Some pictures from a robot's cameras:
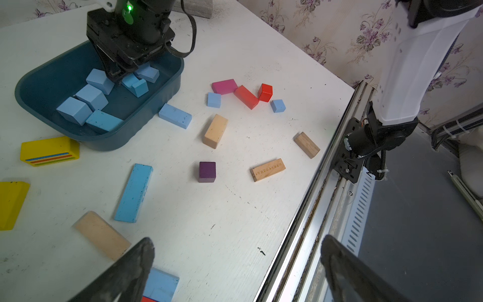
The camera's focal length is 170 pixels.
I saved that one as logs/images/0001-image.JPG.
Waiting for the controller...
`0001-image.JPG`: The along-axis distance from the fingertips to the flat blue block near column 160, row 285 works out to 7 cm.
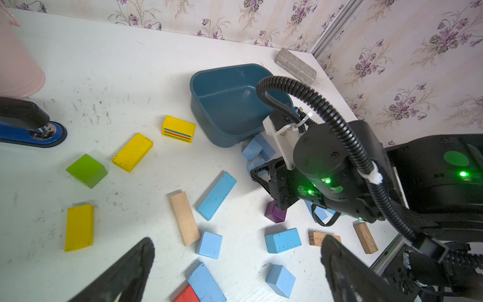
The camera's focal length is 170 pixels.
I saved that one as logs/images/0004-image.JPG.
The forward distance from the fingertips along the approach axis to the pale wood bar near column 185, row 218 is 13 cm.
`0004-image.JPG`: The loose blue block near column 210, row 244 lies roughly 19 cm from the fingertips.
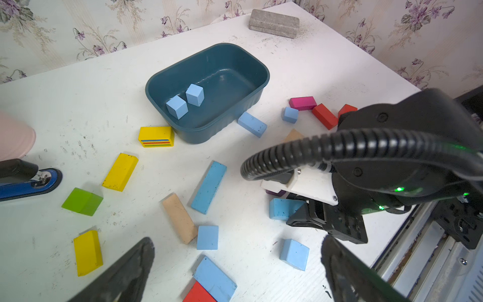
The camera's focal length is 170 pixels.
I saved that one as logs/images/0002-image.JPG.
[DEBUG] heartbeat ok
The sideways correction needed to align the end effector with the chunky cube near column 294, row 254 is 8 cm to the right.
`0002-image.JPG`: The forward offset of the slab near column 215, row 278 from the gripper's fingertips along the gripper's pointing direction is 7 cm.
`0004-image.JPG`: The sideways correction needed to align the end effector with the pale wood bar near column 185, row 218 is 9 cm to the left.
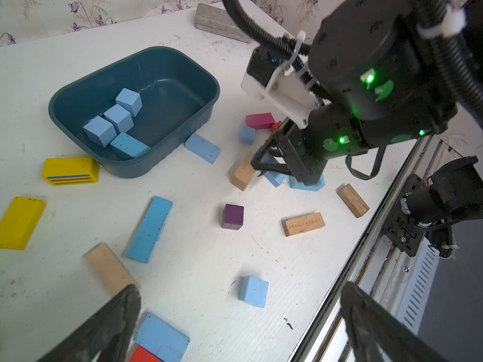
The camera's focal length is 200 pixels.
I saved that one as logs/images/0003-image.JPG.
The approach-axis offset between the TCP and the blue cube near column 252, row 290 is 12 cm.
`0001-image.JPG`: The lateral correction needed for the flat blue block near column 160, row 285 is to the left.
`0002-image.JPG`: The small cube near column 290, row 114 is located 34 cm from the end effector's fingertips.
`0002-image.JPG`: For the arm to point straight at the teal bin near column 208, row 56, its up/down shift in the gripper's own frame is 9 cm up.
